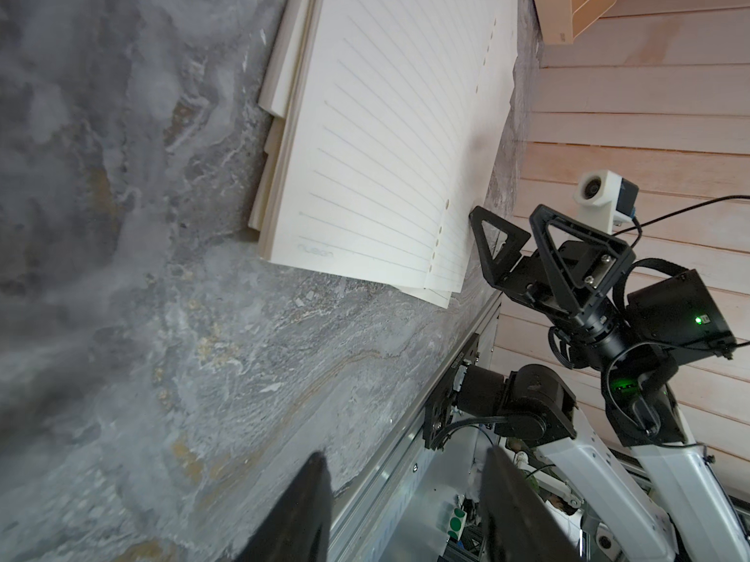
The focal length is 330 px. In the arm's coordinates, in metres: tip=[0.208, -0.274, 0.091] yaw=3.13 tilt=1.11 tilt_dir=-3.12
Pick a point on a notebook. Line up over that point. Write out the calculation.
Notebook: pixel (375, 180)
Going straight down, the gripper lands at: (228, 375)
Gap right in the picture: about 0.086 m
Gap up in the picture: about 0.056 m
Picture right, in the arm's axes = (cos(yaw), sin(yaw)) = (cos(3.13), sin(3.13)) = (-1.000, 0.012)
Picture up, in the arm's axes = (-sin(yaw), cos(yaw)) = (-0.012, -1.000)
Move = gap right * picture right + gap up * picture up = 0.086 * (-1.000, 0.012) + 0.056 * (-0.012, -1.000) = (-0.087, -0.055) m
Target = tip + move = (0.208, -0.274) + (-0.087, -0.055) = (0.121, -0.329) m
Length of the move = sqrt((-0.087)^2 + (-0.055)^2) = 0.103 m
Lined up already (within 0.02 m)? 0.103 >= 0.02, so no
